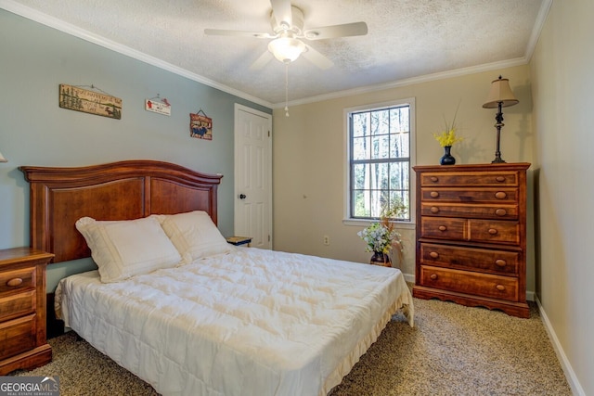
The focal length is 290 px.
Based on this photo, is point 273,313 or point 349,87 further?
point 349,87

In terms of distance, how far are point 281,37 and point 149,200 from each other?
190 centimetres

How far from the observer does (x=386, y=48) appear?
2.71 meters

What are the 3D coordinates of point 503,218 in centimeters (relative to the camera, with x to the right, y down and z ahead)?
(187, 19, 262)

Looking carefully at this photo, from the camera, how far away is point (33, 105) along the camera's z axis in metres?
2.17

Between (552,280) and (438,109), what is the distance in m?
2.06

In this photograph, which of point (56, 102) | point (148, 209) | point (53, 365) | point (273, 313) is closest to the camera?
point (273, 313)

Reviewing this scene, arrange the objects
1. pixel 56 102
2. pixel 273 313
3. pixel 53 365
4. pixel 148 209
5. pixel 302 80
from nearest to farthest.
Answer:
pixel 273 313
pixel 53 365
pixel 56 102
pixel 148 209
pixel 302 80

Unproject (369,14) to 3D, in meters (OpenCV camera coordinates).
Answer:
(0.55, -1.40, 2.19)

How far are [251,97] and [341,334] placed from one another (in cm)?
357

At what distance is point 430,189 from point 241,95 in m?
2.69

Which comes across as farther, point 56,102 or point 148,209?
point 148,209

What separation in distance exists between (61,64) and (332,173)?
306 cm

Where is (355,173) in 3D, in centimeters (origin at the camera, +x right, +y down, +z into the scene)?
(80, -33, 400)

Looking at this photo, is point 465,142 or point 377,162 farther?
point 377,162

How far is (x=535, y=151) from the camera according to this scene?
280 cm

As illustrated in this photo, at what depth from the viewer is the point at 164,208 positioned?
2.92m

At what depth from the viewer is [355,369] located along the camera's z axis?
5.84 feet

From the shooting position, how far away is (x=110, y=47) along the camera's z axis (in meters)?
2.59

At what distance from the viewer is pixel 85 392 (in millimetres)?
1594

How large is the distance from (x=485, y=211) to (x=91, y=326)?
128 inches

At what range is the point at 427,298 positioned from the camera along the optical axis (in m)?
2.91

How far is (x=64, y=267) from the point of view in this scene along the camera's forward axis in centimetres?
230
